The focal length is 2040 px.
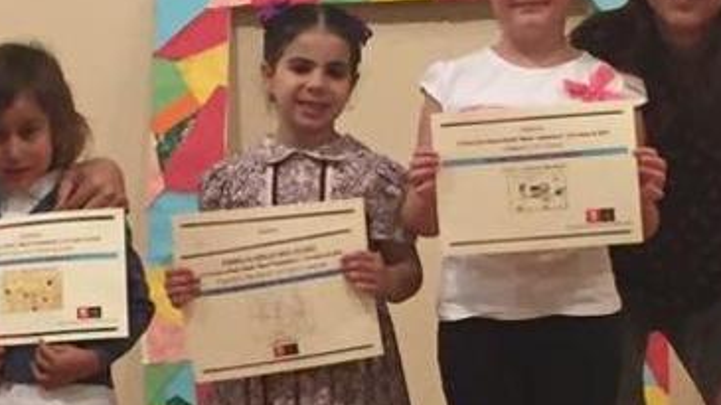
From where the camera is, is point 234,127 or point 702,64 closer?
point 702,64

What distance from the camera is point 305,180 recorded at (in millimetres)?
2767

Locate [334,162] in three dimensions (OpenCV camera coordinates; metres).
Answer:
(-0.03, -0.05, 2.77)

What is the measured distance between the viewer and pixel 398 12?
3706mm

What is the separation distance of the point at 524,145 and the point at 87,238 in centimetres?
59

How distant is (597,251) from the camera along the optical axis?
8.63 feet

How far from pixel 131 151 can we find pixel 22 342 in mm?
1099

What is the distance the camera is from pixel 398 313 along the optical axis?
3676mm

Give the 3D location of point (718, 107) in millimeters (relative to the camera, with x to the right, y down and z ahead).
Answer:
(472, -124, 2729)

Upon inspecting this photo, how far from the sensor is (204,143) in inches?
145

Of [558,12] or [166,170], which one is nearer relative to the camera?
[558,12]

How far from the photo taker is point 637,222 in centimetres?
255

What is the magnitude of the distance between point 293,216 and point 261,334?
163 millimetres

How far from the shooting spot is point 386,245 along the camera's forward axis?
2766 mm

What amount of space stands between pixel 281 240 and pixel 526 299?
13.4 inches

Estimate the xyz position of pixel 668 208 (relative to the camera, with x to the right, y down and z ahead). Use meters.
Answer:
(0.42, 0.01, 2.78)

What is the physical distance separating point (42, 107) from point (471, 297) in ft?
2.10

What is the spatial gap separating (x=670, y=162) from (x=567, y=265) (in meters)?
0.26

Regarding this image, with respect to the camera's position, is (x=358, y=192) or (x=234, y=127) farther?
(x=234, y=127)

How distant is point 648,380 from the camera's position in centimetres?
353

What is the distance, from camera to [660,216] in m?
2.77
